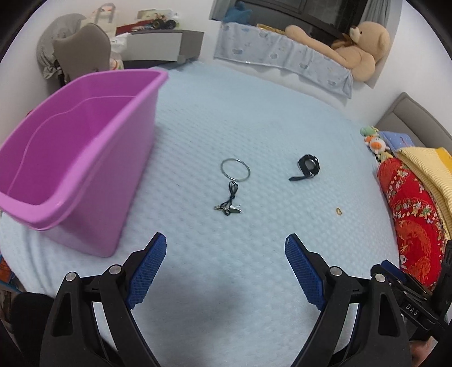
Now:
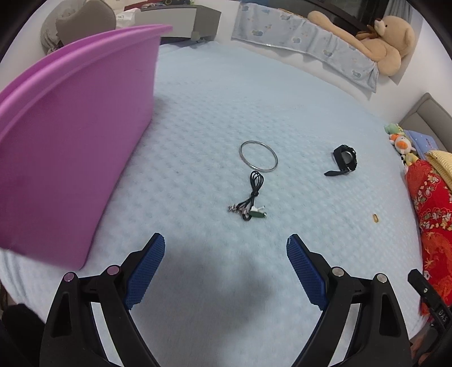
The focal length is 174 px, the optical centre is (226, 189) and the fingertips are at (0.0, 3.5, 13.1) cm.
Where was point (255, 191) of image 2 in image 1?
[233, 195]
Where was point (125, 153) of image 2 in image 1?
[137, 173]
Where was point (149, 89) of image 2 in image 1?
[151, 125]
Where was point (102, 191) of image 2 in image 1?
[123, 200]
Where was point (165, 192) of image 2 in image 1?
[170, 199]
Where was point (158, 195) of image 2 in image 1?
[165, 202]
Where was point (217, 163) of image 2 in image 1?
[205, 177]
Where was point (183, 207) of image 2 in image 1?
[184, 208]
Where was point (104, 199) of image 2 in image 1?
[125, 206]
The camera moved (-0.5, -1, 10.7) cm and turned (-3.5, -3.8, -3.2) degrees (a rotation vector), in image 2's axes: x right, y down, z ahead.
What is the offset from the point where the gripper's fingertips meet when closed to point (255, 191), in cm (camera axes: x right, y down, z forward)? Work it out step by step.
Match in image 1: (233, 195)
Lens distortion: too large to triangulate
Estimated depth ≈ 24.2 cm
Right of the camera ≈ 4.2 cm
Down from the camera ≈ 0.3 cm
Offset = (right, down, depth) − fingertips = (4.2, 0.3, 24.2) − (0.0, 3.5, 13.1) = (4.2, -3.2, 11.1) cm
Between the fingers? no
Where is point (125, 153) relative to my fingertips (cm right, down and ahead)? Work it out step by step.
Match in image 1: (137, 173)
Lens distortion: too large to triangulate
Estimated depth ≈ 21.2 cm
Right of the camera ≈ -14.3 cm
Down from the camera ≈ -5.1 cm
Offset = (right, down, depth) − fingertips = (-14.3, -5.1, 21.2) − (0.0, 3.5, 13.1) = (-14.3, -8.6, 8.1) cm
Between the fingers? no
